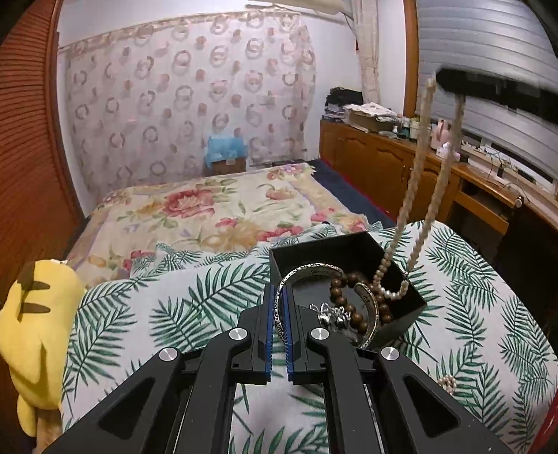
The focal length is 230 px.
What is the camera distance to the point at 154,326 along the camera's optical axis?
0.213 metres

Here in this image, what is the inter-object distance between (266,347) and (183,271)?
0.244m

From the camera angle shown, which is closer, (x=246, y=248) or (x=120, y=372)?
(x=120, y=372)

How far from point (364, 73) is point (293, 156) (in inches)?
43.99

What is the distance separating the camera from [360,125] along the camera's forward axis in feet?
5.365

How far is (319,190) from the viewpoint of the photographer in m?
1.171

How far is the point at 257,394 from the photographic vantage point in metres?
0.162

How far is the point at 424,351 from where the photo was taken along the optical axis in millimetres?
184

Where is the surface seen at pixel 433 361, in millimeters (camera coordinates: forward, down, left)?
(170, 147, -172)

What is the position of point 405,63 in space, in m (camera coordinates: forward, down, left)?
(1.333, -1.422, -1.091)

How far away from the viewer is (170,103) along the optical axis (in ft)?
4.975

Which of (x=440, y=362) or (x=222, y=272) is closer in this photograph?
(x=440, y=362)

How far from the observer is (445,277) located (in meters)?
0.272

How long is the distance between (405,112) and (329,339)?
2099 mm

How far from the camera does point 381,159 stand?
1501 mm

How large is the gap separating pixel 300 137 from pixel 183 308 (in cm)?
210.3
